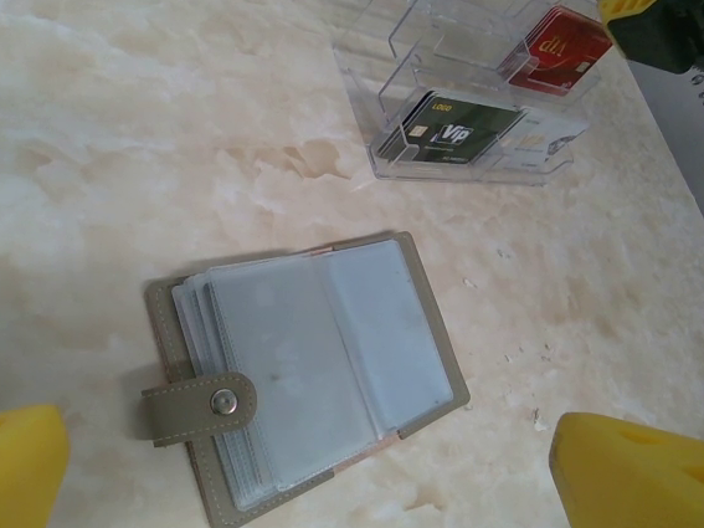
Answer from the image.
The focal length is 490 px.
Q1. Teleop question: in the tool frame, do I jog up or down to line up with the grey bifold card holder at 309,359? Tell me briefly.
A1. You'd move down.

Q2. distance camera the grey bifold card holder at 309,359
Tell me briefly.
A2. It's roughly 22.4 cm from the lens.

